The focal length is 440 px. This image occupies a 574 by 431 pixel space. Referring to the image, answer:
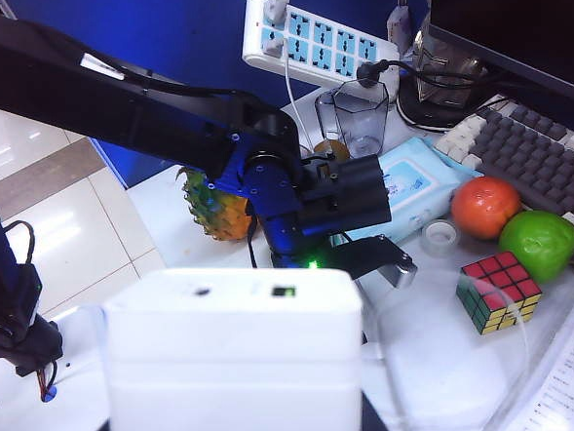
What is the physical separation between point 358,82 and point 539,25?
11.49 inches

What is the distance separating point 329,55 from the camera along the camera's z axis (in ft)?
2.276

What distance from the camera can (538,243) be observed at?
1.518 ft

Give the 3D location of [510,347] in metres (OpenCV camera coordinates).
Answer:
(0.237, 0.140, 0.470)

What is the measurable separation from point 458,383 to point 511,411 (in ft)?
0.171

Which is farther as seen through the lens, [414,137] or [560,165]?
[414,137]

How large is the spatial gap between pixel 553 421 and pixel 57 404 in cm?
52.5

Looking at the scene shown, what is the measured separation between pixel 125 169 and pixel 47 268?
1.182 metres

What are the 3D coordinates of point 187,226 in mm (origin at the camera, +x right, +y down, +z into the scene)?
(-150, 17, 668)

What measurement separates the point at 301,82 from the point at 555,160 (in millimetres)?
434

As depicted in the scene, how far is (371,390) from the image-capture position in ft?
1.546

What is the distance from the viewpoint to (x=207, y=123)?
296 mm

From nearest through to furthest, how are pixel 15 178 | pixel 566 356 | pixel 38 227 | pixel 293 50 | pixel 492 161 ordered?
pixel 566 356 < pixel 492 161 < pixel 293 50 < pixel 38 227 < pixel 15 178

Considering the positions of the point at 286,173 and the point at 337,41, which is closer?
the point at 286,173

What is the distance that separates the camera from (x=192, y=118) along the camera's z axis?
0.293 meters

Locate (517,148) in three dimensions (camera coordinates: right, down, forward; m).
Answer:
(0.302, -0.087, 0.582)

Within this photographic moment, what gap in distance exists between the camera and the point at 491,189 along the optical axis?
1.698 ft

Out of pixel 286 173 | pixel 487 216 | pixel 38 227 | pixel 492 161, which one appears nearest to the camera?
pixel 286 173

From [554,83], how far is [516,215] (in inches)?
5.68

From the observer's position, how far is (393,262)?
0.426 metres

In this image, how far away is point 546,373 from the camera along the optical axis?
1.447ft

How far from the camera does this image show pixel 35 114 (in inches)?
11.02

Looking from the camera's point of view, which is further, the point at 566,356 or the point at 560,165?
the point at 560,165
